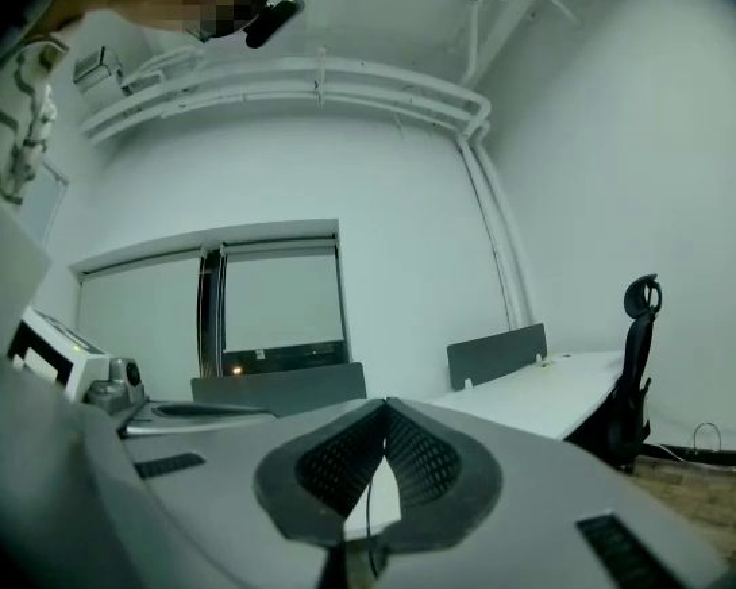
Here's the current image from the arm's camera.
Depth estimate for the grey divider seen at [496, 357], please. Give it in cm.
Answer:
approx. 98.0 cm
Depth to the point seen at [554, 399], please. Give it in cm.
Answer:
approx. 53.6 cm
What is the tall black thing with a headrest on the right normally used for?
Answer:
It's an office chair, normally used for sitting on while working at a desk.
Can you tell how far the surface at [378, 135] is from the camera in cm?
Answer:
approx. 136.2 cm
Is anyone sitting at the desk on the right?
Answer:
No, nobody is sitting there.
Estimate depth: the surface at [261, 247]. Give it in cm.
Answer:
approx. 117.0 cm
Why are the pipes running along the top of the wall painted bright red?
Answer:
They aren't red; the pipes are white, much like the wall behind them.
